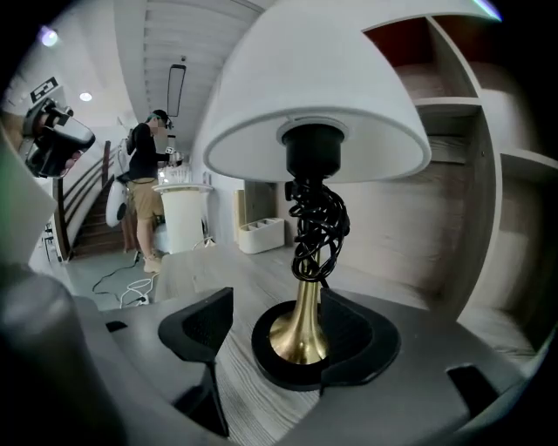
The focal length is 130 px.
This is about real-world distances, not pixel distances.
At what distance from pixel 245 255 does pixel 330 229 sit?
0.40m

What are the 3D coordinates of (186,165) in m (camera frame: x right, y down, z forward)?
(-3.028, -1.850, 3.587)

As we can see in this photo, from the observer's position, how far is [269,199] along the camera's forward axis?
569mm

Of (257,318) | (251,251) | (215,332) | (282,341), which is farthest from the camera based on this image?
(251,251)

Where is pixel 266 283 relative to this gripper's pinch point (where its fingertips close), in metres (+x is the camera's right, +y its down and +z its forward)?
(-0.022, 0.089, 0.181)

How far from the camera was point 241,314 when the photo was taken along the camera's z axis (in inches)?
7.76

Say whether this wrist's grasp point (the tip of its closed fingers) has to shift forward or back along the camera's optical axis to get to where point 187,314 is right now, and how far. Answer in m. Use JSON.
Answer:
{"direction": "back", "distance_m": 0.059}

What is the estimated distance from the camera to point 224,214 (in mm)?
1158

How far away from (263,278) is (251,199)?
320 millimetres

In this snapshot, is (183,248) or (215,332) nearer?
(215,332)

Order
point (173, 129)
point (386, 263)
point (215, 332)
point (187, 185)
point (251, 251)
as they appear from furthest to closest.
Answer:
point (173, 129) → point (187, 185) → point (251, 251) → point (386, 263) → point (215, 332)

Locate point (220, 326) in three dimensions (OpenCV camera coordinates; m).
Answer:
(-0.036, 0.065, 0.065)

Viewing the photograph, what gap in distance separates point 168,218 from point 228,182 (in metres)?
0.54

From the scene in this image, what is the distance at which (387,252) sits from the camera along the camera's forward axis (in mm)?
263

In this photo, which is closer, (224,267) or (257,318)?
(257,318)

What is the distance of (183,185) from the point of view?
793mm

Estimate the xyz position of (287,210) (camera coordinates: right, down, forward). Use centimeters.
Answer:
(3.4, -4.8, 51.8)

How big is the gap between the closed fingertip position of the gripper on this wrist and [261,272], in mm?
246

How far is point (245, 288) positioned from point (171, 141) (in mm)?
4132

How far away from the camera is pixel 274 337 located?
13.8cm

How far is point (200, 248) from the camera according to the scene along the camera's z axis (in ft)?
1.57

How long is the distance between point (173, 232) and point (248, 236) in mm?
815

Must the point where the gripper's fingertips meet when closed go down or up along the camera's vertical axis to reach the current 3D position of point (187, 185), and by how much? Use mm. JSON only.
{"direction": "up", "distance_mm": 314}

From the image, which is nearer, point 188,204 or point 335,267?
point 335,267

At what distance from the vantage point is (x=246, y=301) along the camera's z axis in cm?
22.8

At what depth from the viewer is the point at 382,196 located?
26.2 cm

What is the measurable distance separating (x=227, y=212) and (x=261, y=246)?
0.77 metres
